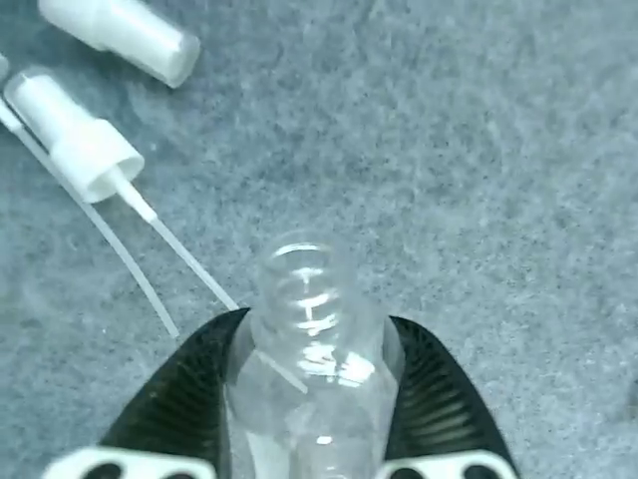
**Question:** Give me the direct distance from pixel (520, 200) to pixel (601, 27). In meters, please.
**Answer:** About 0.067 meters.

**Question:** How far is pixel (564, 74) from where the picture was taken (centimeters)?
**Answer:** About 16.4 centimeters.

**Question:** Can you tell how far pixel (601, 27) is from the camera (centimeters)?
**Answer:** About 16.1 centimeters.

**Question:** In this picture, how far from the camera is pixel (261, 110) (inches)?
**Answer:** About 6.2 inches.

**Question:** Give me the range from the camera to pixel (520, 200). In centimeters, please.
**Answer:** About 17.3 centimeters.

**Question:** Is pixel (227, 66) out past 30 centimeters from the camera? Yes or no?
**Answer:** No.

